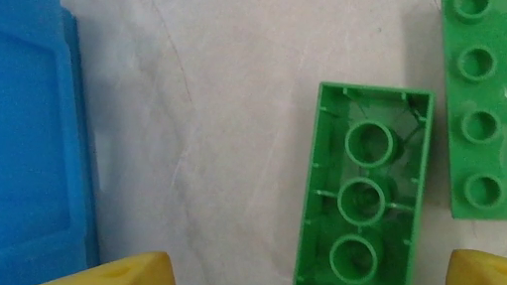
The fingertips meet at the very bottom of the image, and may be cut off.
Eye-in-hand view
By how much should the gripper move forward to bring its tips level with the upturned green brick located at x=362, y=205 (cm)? Roughly 2.3 cm.
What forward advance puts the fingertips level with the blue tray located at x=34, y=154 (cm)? Roughly 4.3 cm ahead of the tips.
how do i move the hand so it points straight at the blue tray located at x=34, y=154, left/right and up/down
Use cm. Go 9.0 cm left and 0.8 cm up.
